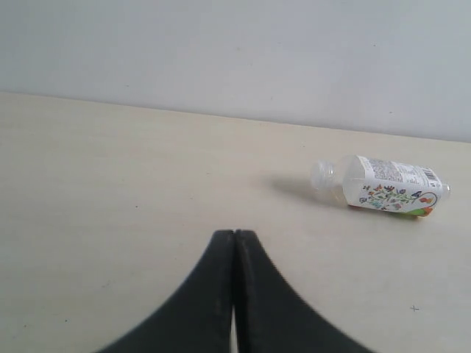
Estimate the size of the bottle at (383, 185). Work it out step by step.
True size ≈ 18.3 cm
Edge pixels: (312, 173), (448, 196)
Apparent size = sqrt((448 - 312)^2 + (196 - 173)^2) = 138 px
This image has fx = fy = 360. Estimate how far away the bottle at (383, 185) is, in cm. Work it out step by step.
Distance = focal length * true size / apparent size = 360 * 18.3 / 138 = 47.7 cm
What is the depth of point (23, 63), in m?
0.550
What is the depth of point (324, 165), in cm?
51.0
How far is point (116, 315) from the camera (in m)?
0.321
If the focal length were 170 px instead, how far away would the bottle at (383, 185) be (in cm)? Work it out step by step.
Distance = focal length * true size / apparent size = 170 * 18.3 / 138 = 22.5 cm
